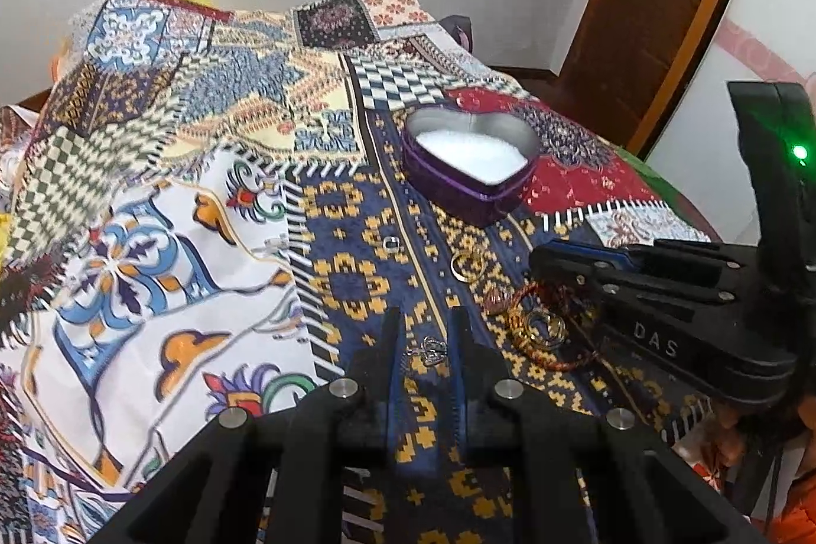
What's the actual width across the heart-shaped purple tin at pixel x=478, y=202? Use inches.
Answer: approx. 3.5 inches
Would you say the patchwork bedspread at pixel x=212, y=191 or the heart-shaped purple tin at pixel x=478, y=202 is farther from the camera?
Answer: the heart-shaped purple tin
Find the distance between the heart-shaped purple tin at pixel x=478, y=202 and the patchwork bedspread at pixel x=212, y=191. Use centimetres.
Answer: approx. 15.5 centimetres
